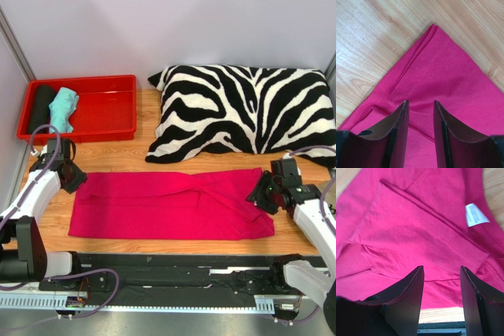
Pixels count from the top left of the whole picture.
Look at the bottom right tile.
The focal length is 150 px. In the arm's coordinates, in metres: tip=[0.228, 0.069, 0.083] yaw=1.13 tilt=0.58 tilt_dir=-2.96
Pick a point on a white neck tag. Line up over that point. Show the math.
White neck tag: pixel (476, 215)
Going straight down, the gripper lands at: (457, 247)
Offset right in the picture ≈ 0.022 m
Offset up in the picture ≈ 0.043 m
Picture right, in the arm's axes = (cos(yaw), sin(yaw)) = (cos(1.13), sin(1.13)) = (0.427, 0.904)
Picture up, in the arm's axes = (-sin(yaw), cos(yaw)) = (-0.904, 0.427)
Move = offset right * picture right + offset up * picture up = 0.022 * (0.427, 0.904) + 0.043 * (-0.904, 0.427) = (-0.029, 0.038) m
Target = tip + move = (0.228, 0.069) + (-0.029, 0.038) = (0.199, 0.107) m
Length of the move = sqrt((-0.029)^2 + 0.038^2) = 0.048 m
Lined up before the move (within 0.02 m)? 0.048 >= 0.02, so no
